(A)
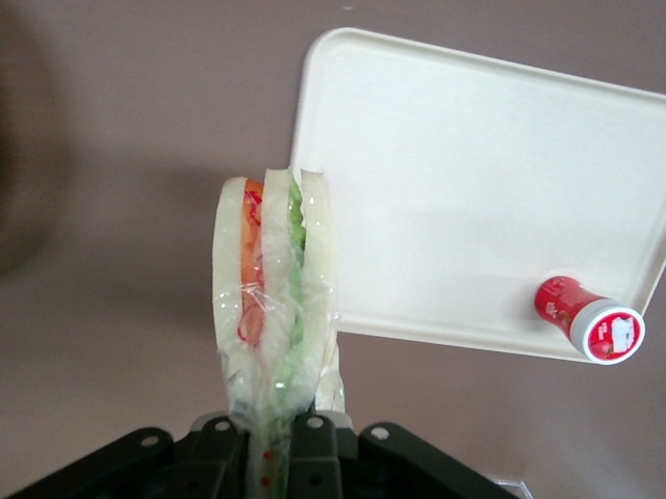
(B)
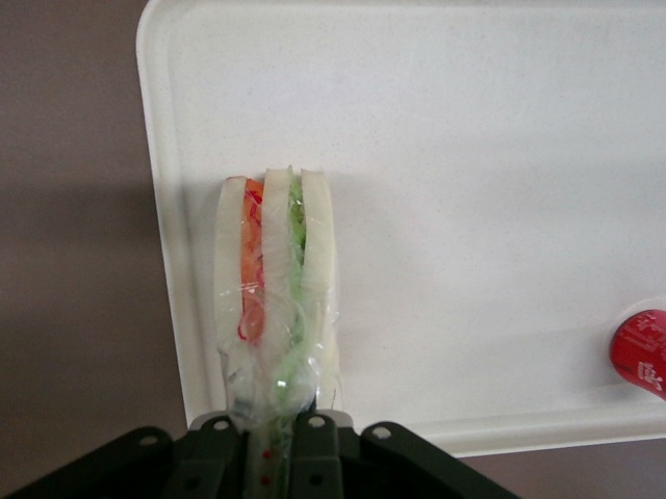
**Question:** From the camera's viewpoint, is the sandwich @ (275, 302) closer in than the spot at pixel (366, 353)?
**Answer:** yes

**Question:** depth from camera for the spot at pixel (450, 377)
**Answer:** 251 mm

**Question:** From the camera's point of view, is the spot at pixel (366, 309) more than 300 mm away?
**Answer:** no

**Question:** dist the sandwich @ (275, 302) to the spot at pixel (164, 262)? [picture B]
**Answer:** 109 mm

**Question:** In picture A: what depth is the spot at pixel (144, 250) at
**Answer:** 378 mm

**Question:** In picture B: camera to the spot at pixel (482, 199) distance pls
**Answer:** 225 mm

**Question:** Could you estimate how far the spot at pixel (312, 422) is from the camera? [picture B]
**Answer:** 117 mm

